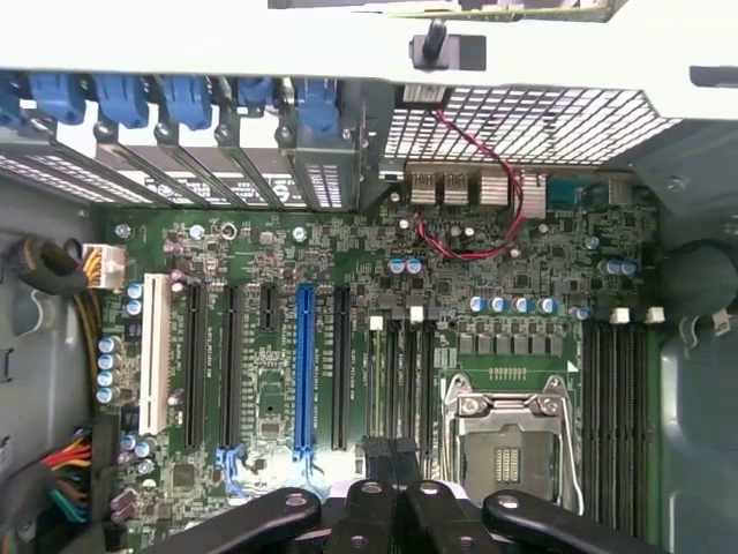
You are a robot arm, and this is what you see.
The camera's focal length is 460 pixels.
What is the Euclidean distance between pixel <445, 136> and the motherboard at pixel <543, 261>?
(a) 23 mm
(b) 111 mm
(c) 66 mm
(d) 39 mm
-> b
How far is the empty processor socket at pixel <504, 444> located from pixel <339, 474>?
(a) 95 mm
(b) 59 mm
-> a
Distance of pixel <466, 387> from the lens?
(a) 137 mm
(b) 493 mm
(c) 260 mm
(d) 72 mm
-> c
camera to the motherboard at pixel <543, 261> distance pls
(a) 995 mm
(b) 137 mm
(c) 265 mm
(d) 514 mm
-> c
